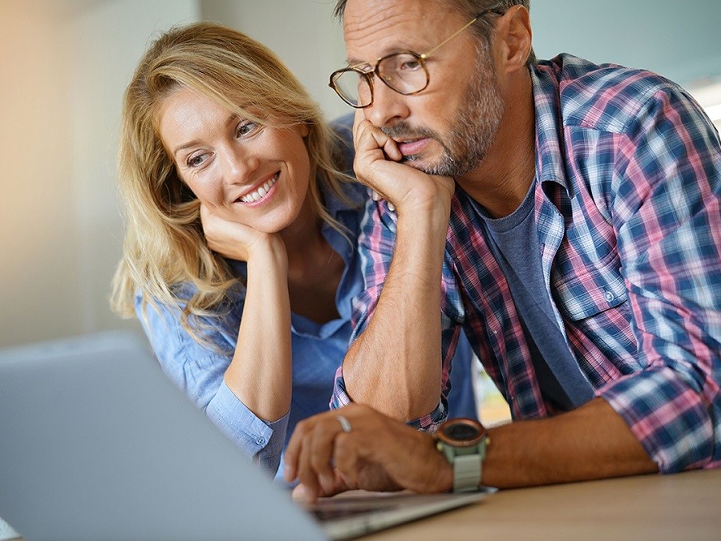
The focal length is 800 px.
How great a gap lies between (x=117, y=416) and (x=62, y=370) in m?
0.05

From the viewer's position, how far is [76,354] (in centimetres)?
53

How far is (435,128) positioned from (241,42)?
60 cm

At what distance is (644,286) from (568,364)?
0.47 meters

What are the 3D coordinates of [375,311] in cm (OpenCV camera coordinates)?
(3, 7, 142)

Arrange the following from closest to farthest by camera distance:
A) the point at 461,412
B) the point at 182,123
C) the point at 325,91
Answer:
the point at 182,123
the point at 461,412
the point at 325,91

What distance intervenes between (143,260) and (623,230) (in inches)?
43.5

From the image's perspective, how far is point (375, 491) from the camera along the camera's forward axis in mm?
905

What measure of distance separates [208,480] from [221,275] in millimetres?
1294

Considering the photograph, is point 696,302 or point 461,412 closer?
point 696,302

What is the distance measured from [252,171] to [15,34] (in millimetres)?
1452

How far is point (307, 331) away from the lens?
6.14 feet

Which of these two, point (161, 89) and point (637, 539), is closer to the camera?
point (637, 539)

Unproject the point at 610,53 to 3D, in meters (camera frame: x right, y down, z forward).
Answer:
(0.74, -0.64, 2.36)

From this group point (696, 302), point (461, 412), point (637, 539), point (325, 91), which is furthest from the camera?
point (325, 91)

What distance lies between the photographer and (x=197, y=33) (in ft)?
5.93

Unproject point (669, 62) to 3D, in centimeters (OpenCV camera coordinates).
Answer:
(88, -59, 227)

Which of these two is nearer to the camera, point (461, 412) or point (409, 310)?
point (409, 310)

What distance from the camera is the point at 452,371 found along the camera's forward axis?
80.9 inches

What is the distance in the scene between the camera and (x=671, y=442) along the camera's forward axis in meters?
0.90

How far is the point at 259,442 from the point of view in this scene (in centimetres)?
165

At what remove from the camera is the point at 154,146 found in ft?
5.94

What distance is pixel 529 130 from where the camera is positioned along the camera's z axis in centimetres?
147
